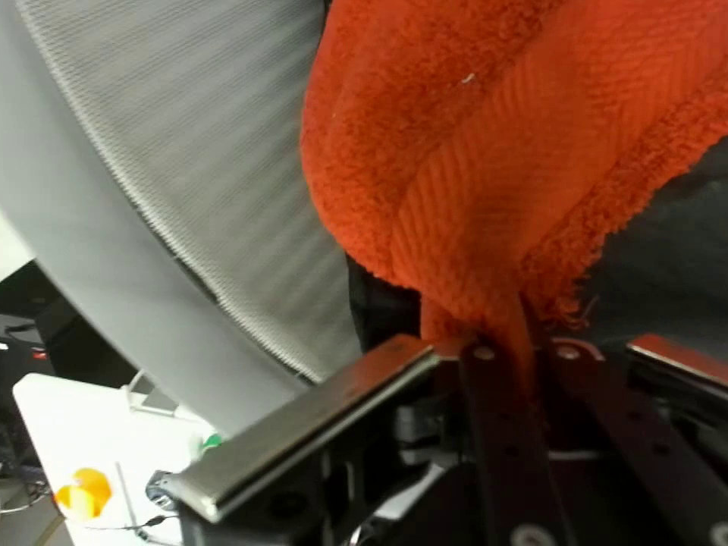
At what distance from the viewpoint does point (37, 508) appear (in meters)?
1.466

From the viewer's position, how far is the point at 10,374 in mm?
1193

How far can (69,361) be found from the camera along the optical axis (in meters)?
1.191

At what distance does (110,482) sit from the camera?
0.998 meters

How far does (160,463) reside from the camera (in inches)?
36.79

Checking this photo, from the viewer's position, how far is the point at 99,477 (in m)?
0.989

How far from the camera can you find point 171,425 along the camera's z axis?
874mm

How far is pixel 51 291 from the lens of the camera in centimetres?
118.8

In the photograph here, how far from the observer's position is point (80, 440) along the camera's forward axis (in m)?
0.958

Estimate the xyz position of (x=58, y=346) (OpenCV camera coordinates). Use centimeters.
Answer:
(-60.9, 14.7, 116.4)

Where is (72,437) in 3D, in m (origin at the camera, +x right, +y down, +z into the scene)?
(-0.480, 0.273, 0.959)

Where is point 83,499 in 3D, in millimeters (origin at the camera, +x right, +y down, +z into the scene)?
(-484, 393, 1003)
